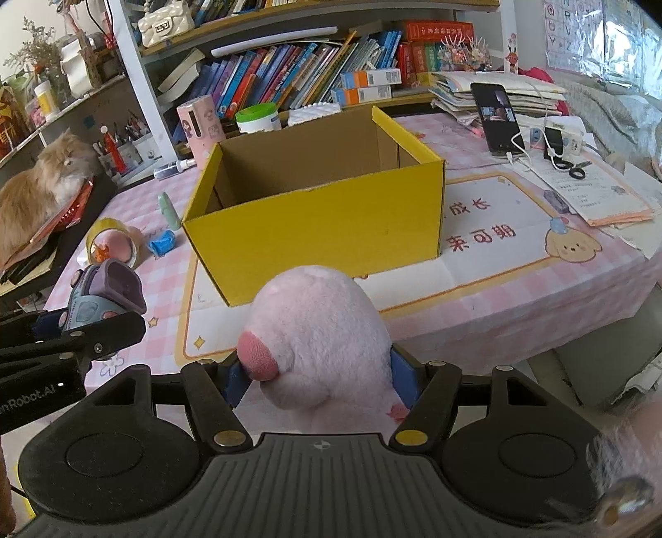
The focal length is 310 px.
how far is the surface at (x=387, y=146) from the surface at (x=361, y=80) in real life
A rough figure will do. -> Going straight from the surface at (x=361, y=80) to the surface at (x=387, y=146) covers 0.40 m.
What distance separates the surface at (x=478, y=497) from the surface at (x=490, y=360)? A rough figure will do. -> From the surface at (x=478, y=497) to the surface at (x=490, y=360) it is 0.36 m.
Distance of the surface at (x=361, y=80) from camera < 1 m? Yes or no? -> Yes
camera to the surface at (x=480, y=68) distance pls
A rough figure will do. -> The photo places the surface at (x=480, y=68) at a depth of 0.64 m.
